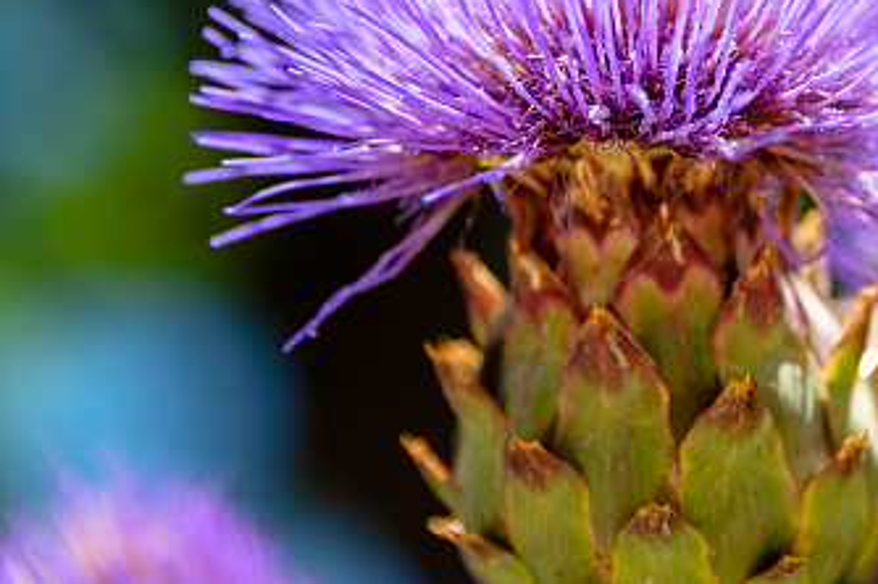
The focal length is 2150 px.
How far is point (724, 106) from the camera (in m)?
0.210
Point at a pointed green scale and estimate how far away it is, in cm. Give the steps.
Pixel: (616, 424)
Edges: (600, 309), (611, 545)
Apparent size = √((611 − 600)² + (545 − 309)²) = 236 px
Actual size ≈ 2.3 cm
Depth = focal length × actual size / apparent size = 2150 × 2.3 / 236 = 21.0 cm
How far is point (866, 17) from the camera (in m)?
0.224
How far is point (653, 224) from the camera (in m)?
0.222
